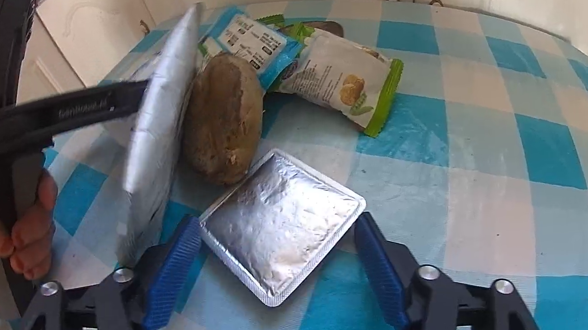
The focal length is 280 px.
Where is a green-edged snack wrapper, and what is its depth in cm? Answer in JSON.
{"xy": [349, 77], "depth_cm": 15.8}
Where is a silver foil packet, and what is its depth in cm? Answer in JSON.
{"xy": [277, 224], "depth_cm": 12.4}
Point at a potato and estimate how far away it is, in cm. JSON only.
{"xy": [224, 116], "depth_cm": 14.4}
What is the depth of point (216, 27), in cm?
22.7
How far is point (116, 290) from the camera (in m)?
0.06
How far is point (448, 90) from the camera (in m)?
0.17
